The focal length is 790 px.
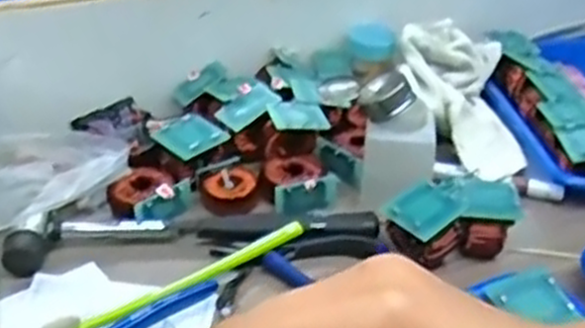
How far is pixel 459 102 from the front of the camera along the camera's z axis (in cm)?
70.0

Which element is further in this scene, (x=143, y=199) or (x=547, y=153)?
(x=547, y=153)

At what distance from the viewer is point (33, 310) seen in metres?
0.536

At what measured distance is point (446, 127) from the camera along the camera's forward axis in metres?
0.693

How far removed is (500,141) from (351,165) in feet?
0.464

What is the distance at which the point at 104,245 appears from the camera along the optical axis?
1.973ft

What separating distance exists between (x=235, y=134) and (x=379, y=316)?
484mm

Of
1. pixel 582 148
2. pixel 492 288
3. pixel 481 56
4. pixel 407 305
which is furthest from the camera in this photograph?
pixel 481 56

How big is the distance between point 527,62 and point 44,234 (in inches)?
19.20

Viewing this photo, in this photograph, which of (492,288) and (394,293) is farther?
(492,288)

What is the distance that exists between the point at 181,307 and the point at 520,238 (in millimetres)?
303

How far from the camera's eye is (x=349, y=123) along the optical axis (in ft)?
2.351

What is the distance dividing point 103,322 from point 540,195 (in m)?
0.365

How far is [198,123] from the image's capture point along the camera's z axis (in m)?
0.666

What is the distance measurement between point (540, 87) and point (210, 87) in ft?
1.012

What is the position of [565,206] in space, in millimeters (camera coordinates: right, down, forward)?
(231, 36, 659)

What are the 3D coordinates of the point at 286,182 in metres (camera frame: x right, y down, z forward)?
(-0.005, 0.015, 0.635)

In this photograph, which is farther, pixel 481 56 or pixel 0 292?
pixel 481 56

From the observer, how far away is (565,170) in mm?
646

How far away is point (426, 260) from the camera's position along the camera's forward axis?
23.14 inches

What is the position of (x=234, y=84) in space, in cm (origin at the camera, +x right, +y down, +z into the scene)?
(-5.1, -7.0, 70.2)

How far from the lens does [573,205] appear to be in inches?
25.90

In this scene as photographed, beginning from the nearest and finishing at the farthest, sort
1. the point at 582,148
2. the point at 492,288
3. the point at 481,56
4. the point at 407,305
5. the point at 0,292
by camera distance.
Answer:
the point at 407,305
the point at 492,288
the point at 0,292
the point at 582,148
the point at 481,56
